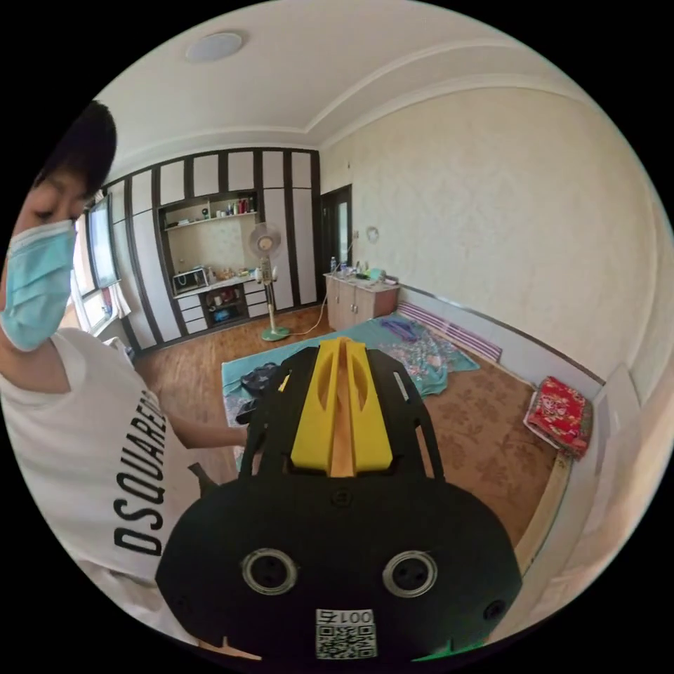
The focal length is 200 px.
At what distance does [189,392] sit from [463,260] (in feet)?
10.769

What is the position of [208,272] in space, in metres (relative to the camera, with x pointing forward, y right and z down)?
(3.088, -2.421, -1.307)

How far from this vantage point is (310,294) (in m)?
4.179

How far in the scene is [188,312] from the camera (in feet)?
9.545

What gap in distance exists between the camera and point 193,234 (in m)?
2.750

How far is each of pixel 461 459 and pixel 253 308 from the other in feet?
12.465

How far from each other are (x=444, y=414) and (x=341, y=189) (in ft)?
11.591

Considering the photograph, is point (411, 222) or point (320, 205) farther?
point (320, 205)

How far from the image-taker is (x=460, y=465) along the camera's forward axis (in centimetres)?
77.9

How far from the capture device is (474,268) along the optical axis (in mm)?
1483

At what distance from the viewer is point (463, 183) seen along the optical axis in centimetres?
124.6

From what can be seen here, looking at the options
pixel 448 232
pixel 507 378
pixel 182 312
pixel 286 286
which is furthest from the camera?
pixel 286 286

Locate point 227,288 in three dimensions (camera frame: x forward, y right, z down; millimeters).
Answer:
(3243, -2049, -986)

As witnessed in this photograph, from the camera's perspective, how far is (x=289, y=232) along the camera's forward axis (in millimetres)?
3401

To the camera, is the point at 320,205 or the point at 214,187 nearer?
the point at 214,187

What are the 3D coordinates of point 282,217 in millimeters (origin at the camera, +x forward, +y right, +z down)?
(3220, -1051, -2334)

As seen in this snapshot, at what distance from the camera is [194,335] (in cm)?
307.4

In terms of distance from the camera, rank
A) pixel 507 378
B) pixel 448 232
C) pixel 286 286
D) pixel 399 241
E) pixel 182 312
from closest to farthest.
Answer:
pixel 507 378
pixel 448 232
pixel 399 241
pixel 182 312
pixel 286 286

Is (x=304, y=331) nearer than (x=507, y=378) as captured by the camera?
No

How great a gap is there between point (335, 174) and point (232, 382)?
11.874 feet

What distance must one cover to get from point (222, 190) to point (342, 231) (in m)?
2.285

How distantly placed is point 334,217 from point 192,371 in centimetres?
344.6

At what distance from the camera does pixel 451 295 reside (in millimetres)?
1789
